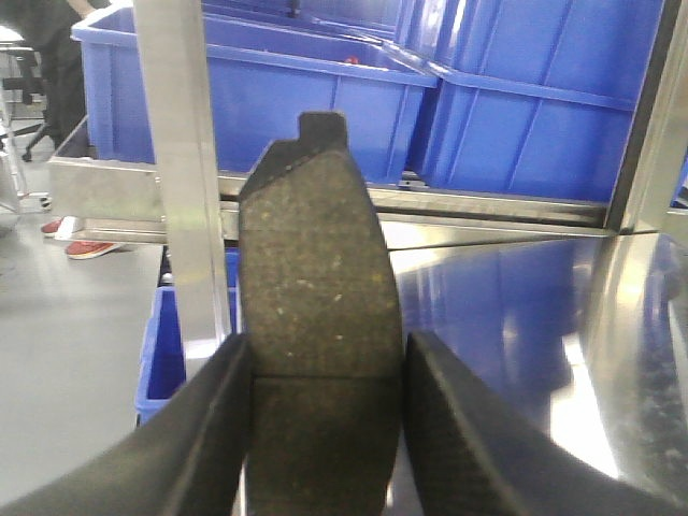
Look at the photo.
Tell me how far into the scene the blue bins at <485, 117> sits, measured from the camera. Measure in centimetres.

75.1 cm

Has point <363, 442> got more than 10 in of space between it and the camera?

No

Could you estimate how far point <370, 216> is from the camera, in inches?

4.5 in

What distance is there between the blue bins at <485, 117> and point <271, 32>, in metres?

0.431 m

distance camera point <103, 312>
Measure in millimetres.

1912 mm

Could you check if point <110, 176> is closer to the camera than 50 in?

Yes

